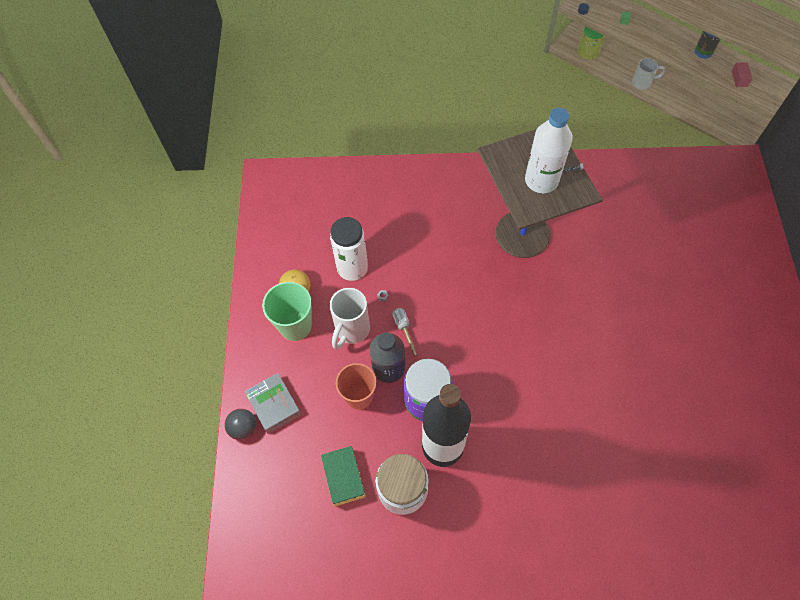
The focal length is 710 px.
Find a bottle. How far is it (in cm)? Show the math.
Location: (549, 152)
Opposite edges: (533, 145), (567, 155)
Apparent size = √((567 − 533)² + (155 − 145)²) = 35 px
Actual size ≈ 5.9 cm
Depth = focal length × actual size / apparent size = 710 × 5.9 / 35 = 119.7 cm
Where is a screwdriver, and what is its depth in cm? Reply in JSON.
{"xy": [403, 325], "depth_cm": 136.3}
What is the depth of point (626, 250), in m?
1.451
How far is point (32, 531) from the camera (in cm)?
191.3
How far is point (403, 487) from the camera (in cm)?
115.6
